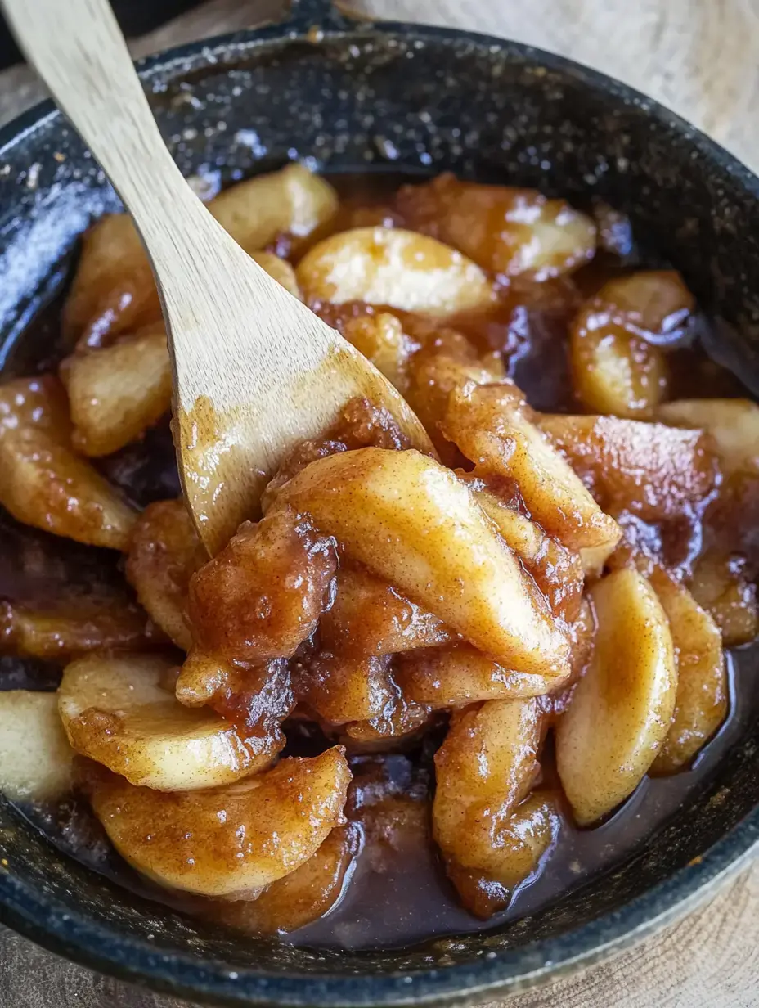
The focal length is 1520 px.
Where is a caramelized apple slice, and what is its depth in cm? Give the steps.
Position in the image: (430, 550)
Endpoints: (320, 459), (565, 659)
Size in the image = sqrt((565 - 320)^2 + (659 - 459)^2) = 316 px
True size ≈ 6.5 cm
Distance from the camera = focal length * true size / size in the image = 1520 * 6.5 / 316 = 31.3 cm
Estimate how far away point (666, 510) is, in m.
0.377
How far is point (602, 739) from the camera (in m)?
0.341
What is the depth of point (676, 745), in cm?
35.1
